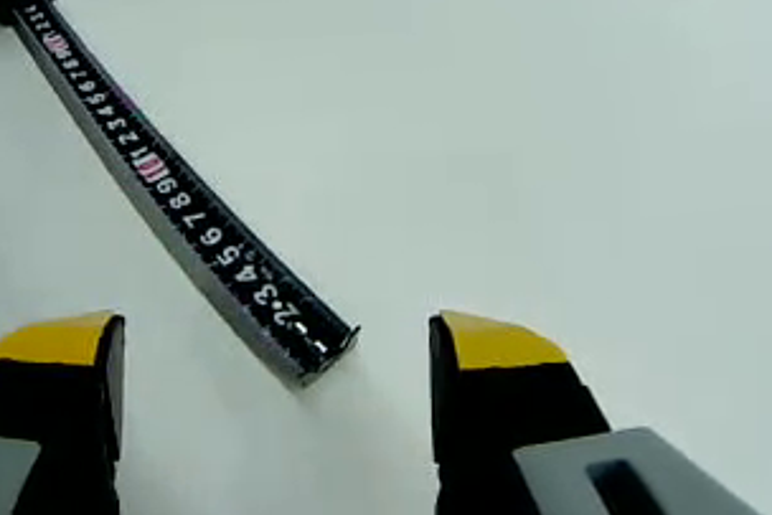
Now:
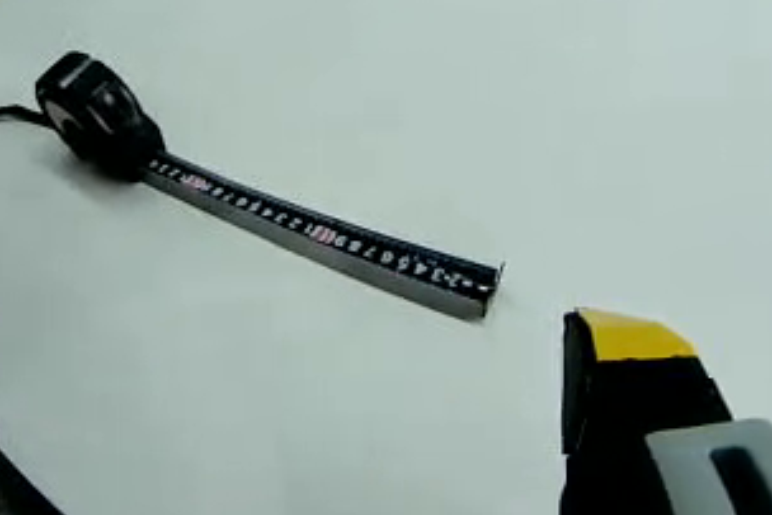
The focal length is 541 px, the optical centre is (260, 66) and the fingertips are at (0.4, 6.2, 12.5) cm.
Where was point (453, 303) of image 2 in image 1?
[268, 351]
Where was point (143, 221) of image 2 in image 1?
out of view
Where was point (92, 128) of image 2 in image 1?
out of view
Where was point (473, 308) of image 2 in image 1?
[293, 370]
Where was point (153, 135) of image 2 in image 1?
out of view
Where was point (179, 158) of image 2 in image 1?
[58, 13]
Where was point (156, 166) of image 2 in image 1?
[30, 12]
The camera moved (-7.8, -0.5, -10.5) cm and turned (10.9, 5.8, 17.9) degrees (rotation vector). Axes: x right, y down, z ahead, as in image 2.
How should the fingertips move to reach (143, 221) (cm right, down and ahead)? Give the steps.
Match in image 1: out of view, so can't triangulate
Depth ≈ 34.8 cm
Right of the camera ≈ -7.9 cm
Down from the camera ≈ 10.5 cm
From the fingertips = (right, down, depth) - fingertips = (-7.9, 10.5, 34.8) - (0.4, 6.2, 12.5) = (-8.3, 4.3, 22.3) cm
If I closed now, would that point be between the fingertips? no
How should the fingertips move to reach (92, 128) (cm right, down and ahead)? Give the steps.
Match in image 1: out of view, so can't triangulate
Depth ≈ 35.9 cm
Right of the camera ≈ -11.6 cm
Down from the camera ≈ 4.2 cm
From the fingertips = (right, down, depth) - fingertips = (-11.6, 4.2, 35.9) - (0.4, 6.2, 12.5) = (-12.0, -2.0, 23.4) cm
If I closed now, would that point be between the fingertips? no
